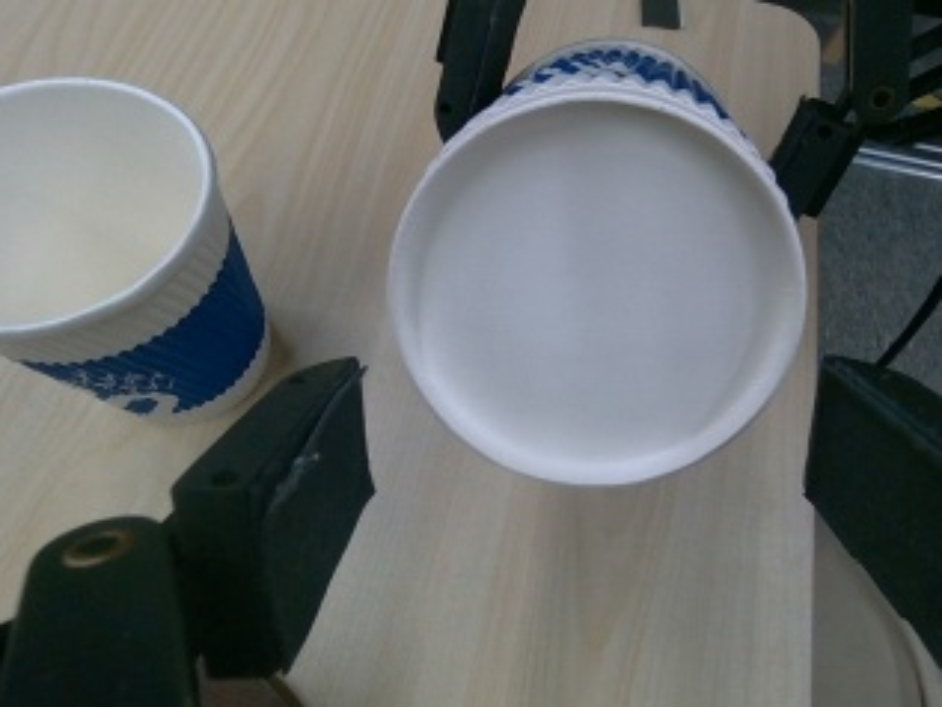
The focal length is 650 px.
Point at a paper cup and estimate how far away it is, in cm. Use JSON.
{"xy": [72, 262], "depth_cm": 20.9}
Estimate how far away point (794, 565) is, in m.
0.222
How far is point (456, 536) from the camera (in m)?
0.218
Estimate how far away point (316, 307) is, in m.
0.250
